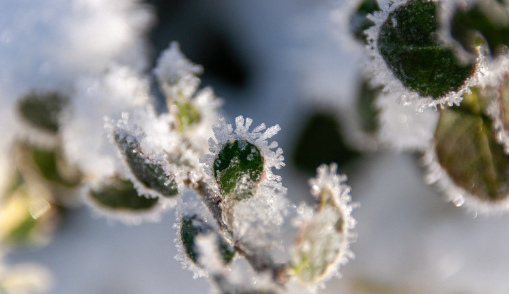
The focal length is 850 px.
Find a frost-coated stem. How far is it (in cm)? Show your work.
Position in the image: (239, 244)
Endpoints: (194, 185), (281, 282)
Size in pixels = sqrt((281 - 194)^2 + (282 - 185)^2) = 130 px
Actual size ≈ 2.2 cm
Distance from the camera = focal length * actual size / size in pixels = 850 * 2.2 / 130 = 14.4 cm
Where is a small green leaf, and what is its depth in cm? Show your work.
Position in the image: (121, 196)
Endpoints: (90, 190), (156, 203)
Size in pixels = sqrt((156 - 90)^2 + (203 - 190)^2) = 67 px
Actual size ≈ 1.4 cm
Distance from the camera = focal length * actual size / size in pixels = 850 * 1.4 / 67 = 17.8 cm
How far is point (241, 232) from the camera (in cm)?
14.0
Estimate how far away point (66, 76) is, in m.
0.205
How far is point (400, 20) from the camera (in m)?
0.140
